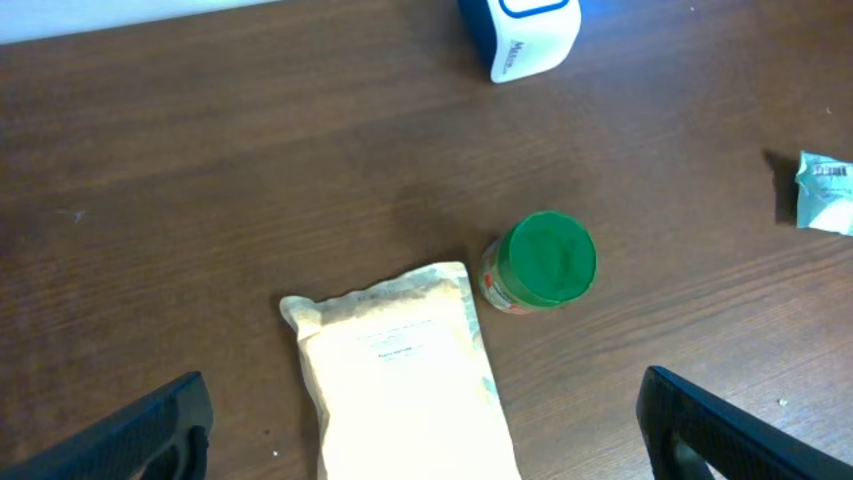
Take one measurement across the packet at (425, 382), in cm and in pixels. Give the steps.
Physical size ≈ 13.4 cm
Edges: (316, 407), (489, 368)
Apparent size = √((489 − 316)² + (407 − 368)²) = 177 px
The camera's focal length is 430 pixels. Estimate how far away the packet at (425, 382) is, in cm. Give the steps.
Depth = focal length × physical size ÷ apparent size = 430 × 13.4 ÷ 177 = 32.6 cm
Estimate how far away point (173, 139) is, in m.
0.37
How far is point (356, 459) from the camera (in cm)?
30.5
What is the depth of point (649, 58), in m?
0.47
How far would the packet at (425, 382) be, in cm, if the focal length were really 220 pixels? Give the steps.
Depth = focal length × physical size ÷ apparent size = 220 × 13.4 ÷ 177 = 16.7 cm
